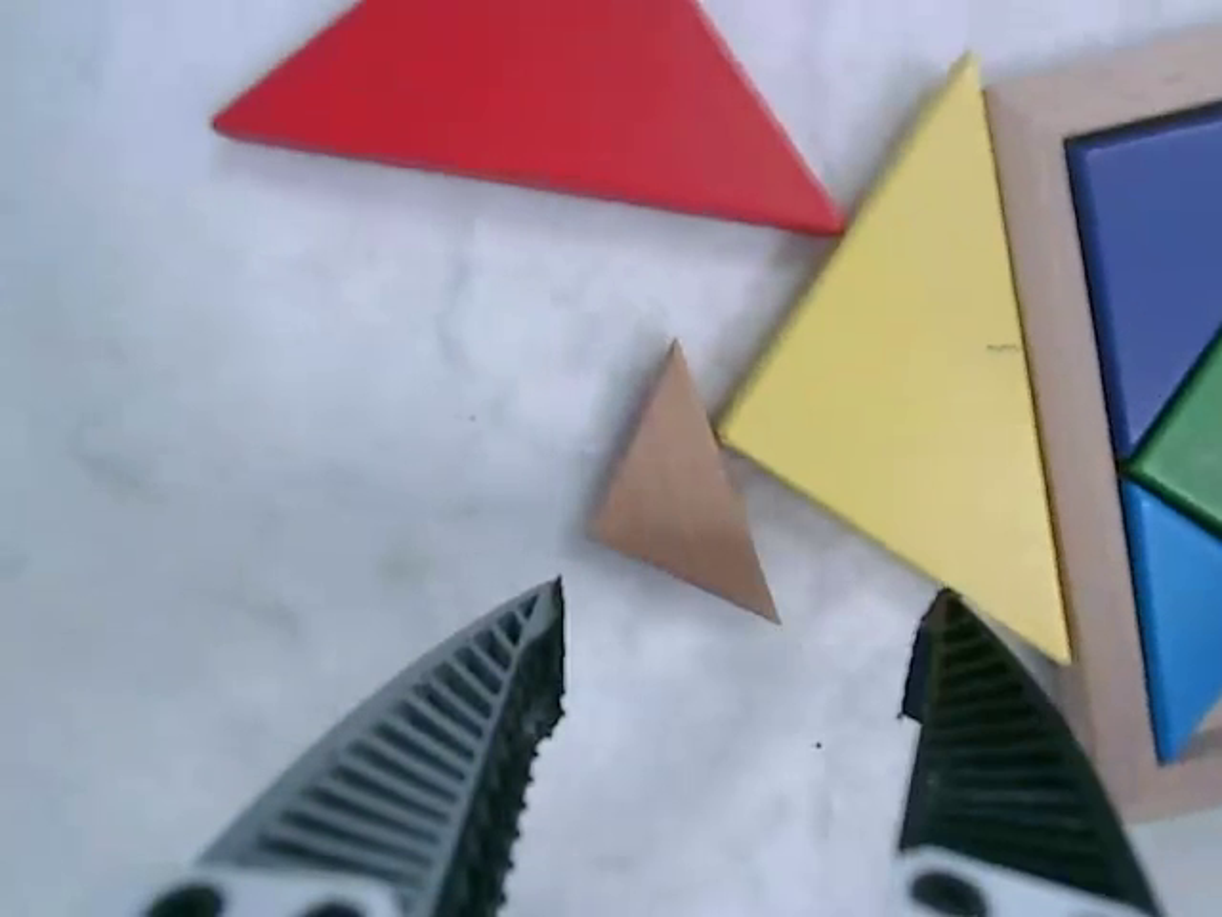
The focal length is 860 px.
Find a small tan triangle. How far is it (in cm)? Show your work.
Position in the image: (673, 488)
Edges: (588, 536), (730, 479)
Apparent span = √((730 − 588)² + (536 − 479)²) = 153 px
Physical span ≈ 2.5 cm
Distance from the camera = focal length × physical span / apparent span = 860 × 2.5 / 153 = 14.1 cm
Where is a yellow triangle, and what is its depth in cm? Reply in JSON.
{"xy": [915, 373], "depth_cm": 13.3}
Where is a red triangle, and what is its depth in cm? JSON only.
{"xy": [526, 92], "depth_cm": 12.7}
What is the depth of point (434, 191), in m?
0.14
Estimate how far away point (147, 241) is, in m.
0.14
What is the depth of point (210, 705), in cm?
14.8
